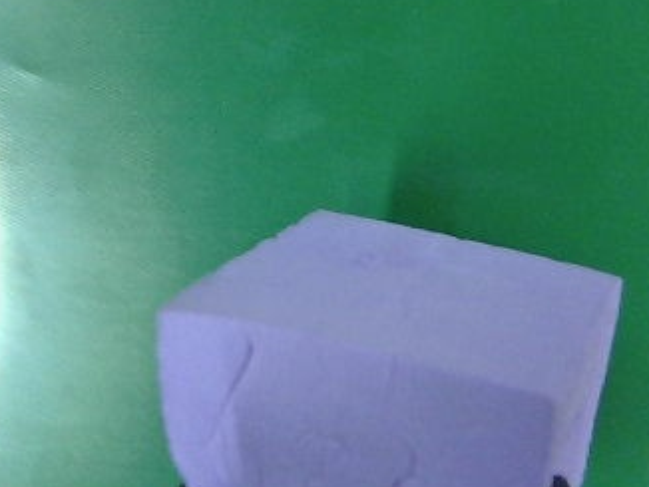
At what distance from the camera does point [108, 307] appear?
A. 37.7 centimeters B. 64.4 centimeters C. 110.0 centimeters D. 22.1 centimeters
D.
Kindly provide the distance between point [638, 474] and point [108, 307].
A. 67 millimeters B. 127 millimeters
B.
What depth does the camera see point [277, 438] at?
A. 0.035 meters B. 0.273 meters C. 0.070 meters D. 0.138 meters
D.
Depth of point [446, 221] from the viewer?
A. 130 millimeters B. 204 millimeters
B.
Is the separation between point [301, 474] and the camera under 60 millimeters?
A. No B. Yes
A.
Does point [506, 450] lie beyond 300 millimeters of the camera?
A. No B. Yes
A.
